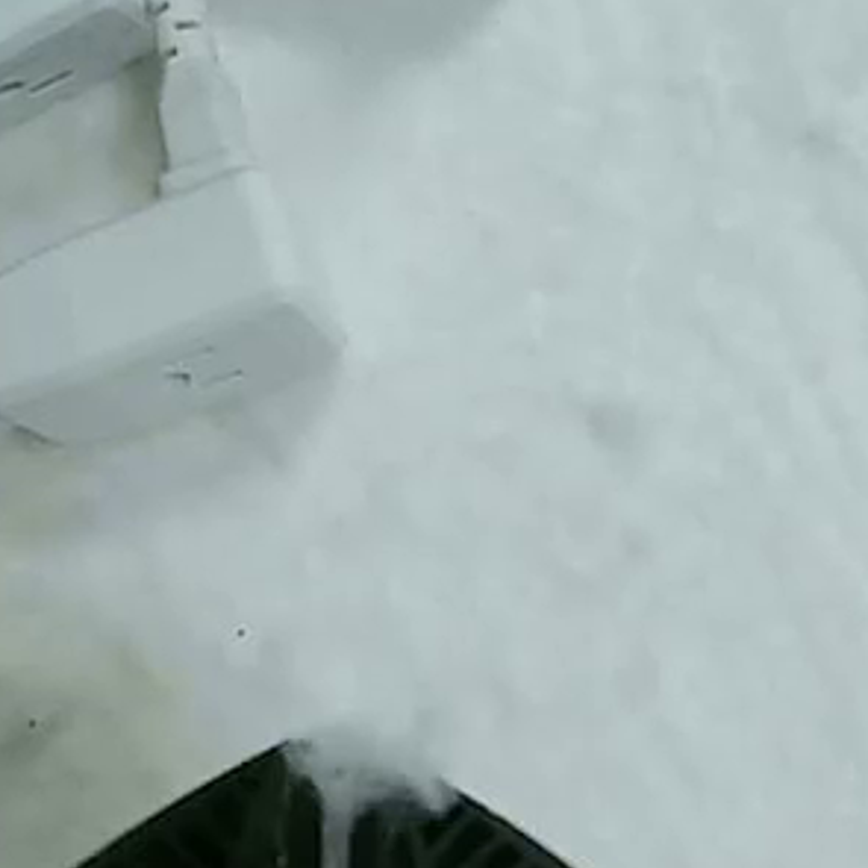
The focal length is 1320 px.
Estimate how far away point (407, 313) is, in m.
0.200
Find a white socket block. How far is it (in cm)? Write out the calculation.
Position in the image: (183, 310)
Edge pixels: (103, 228), (175, 415)
Size in pixels = sqrt((175 - 103)^2 + (415 - 228)^2) = 200 px
Actual size: about 2.9 cm
Distance = focal length * actual size / size in pixels = 1320 * 2.9 / 200 = 19.1 cm
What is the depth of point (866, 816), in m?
0.188
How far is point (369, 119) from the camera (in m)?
0.202
